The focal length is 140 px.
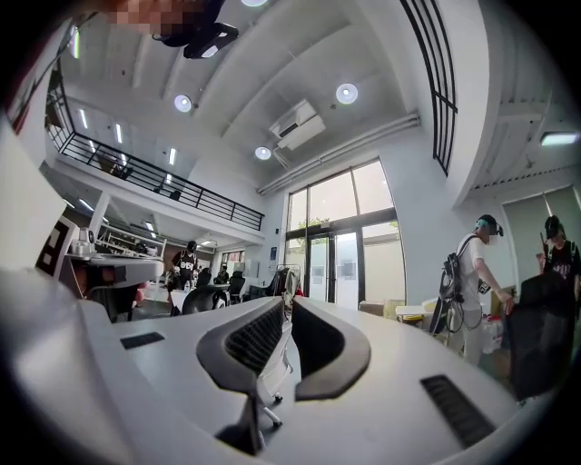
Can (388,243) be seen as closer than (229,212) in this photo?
Yes

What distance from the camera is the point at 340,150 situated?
3726mm

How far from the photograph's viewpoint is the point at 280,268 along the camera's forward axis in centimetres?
457.5

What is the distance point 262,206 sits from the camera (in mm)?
6217

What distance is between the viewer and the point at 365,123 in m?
3.488

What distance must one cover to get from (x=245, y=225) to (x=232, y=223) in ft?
2.210

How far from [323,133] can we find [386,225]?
3.779 metres

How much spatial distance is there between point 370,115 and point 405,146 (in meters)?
1.641

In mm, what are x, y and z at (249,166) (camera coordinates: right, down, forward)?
(-1923, -2990, 5871)

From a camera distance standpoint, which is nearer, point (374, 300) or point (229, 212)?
point (374, 300)

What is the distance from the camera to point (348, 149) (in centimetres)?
360.2

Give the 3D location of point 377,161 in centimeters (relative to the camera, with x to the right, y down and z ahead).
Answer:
(259.6, -210.0, 345.7)

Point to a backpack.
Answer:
(450,274)

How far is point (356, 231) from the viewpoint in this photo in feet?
11.266

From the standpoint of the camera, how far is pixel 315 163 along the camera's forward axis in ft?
14.181

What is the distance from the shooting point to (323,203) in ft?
14.615

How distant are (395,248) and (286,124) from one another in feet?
13.845

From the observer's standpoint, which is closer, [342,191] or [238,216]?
[342,191]
